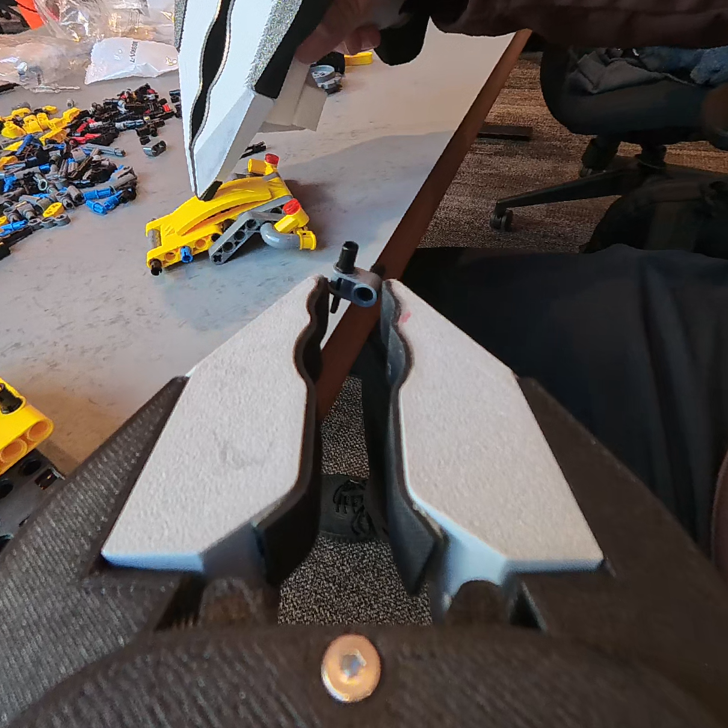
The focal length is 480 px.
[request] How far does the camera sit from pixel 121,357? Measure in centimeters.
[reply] About 20.1 cm from the camera.
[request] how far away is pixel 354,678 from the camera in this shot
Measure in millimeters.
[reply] 56 mm.
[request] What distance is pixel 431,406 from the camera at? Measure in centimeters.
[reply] It's 8.9 cm away.
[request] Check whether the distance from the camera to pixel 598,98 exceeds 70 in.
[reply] Nope.
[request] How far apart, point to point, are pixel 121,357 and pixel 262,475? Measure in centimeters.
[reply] 15.3 cm
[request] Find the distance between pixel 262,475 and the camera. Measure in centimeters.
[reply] Approximately 7.6 cm.
